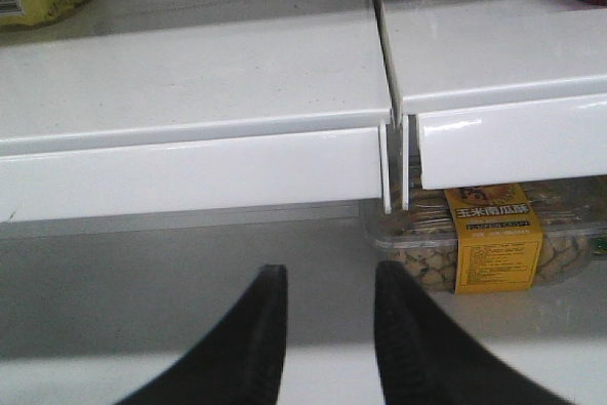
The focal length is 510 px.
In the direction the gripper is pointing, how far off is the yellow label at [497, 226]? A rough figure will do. 0.30 m forward.
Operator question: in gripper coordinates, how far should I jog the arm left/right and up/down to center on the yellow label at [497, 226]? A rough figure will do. It's 0.16 m to the right and 0.14 m down.
